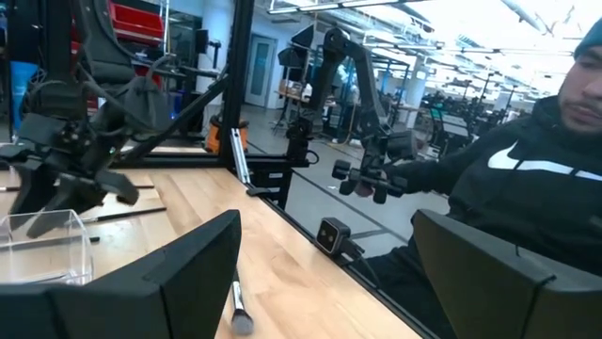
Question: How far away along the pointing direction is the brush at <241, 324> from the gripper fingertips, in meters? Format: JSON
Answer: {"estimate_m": 0.151}

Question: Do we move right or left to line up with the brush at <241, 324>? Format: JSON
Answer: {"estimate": "left"}

